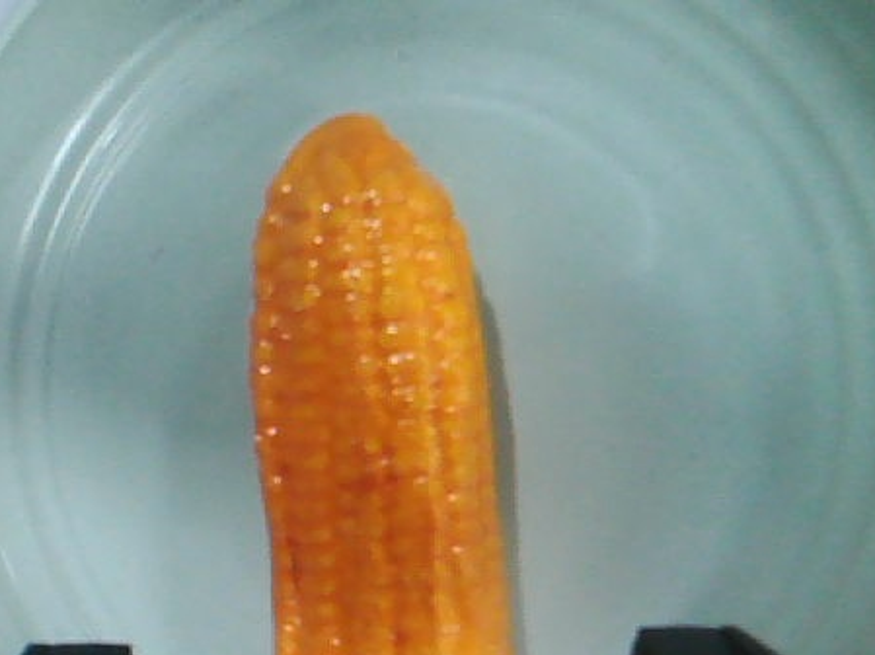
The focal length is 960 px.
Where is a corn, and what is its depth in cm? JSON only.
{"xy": [386, 527], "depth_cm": 15.3}
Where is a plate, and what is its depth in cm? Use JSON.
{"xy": [757, 351], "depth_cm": 16.7}
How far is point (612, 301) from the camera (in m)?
0.17
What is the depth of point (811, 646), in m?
0.16
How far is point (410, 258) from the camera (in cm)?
15.2
